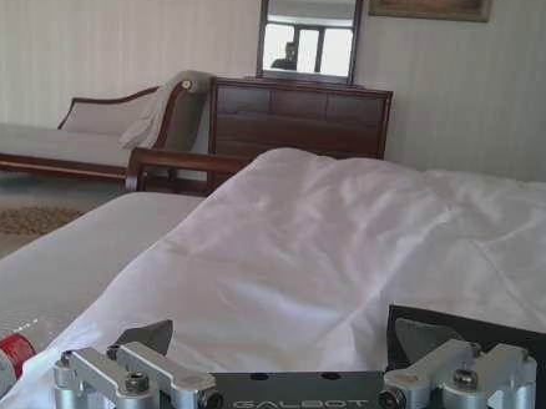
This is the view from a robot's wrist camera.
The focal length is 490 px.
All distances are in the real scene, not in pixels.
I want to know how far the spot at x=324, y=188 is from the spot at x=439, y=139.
2686 mm.

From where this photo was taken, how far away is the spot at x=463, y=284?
634 mm.

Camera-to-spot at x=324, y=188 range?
1157 mm.

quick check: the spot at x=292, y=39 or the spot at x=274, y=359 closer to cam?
The spot at x=274, y=359.

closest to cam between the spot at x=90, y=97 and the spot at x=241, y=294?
The spot at x=241, y=294.

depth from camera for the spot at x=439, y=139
3581 mm.

